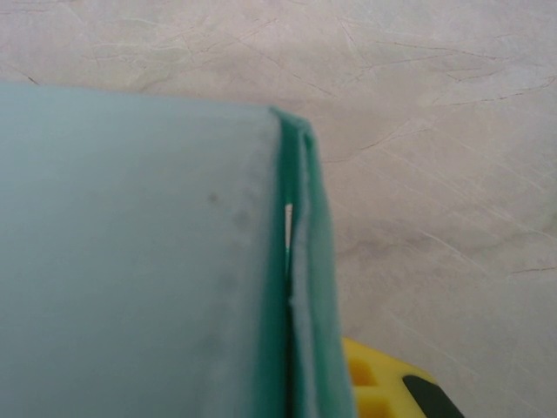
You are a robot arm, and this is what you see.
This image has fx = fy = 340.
**Pick the farther one: the spot at <159, 158> or the spot at <178, 246>.
A: the spot at <159, 158>
B: the spot at <178, 246>**
A: the spot at <159, 158>

**Where along the depth axis is the spot at <529, 108>, counting from the camera?
A: 9.9 cm
B: 14.8 cm
C: 22.1 cm**
B: 14.8 cm

**Distance from camera: which is greater, the spot at <436, 352> or the spot at <231, 141>?
A: the spot at <231, 141>
B: the spot at <436, 352>**
A: the spot at <231, 141>

**Need depth of the spot at <281, 248> from the camera.
A: 88.5 cm
B: 46.2 cm
C: 12.6 cm
D: 24.1 cm**
C: 12.6 cm

**Tell me the distance between the spot at <281, 248> and the spot at <231, 141>.
A: 5.3 cm
B: 3.1 cm**
A: 5.3 cm

**How far from the spot at <529, 108> is the spot at <87, 312>?
A: 2.0 cm
B: 9.2 cm
C: 19.4 cm
D: 4.3 cm**
C: 19.4 cm

**Range to the spot at <87, 312>?
A: 24.5 cm
B: 11.3 cm**
B: 11.3 cm

